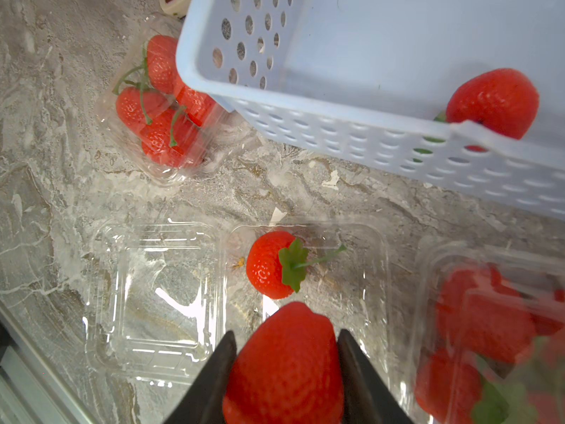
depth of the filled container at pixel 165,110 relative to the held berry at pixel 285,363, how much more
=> 102 millimetres
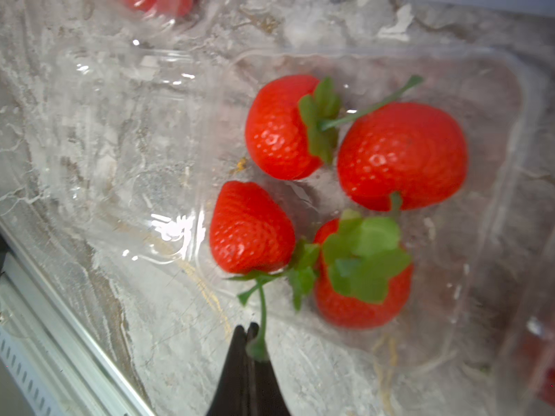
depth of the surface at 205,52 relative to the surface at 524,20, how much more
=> 33 millimetres
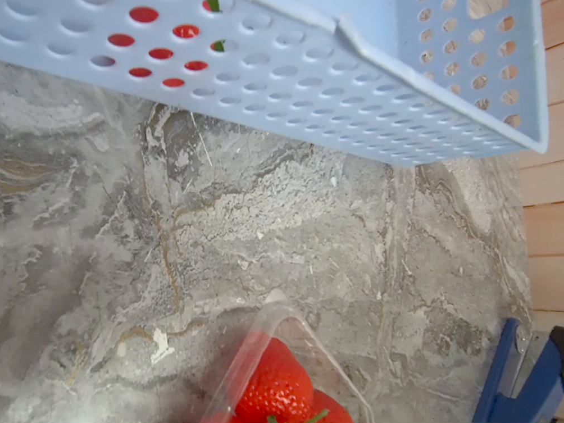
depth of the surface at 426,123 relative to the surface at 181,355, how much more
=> 57 millimetres
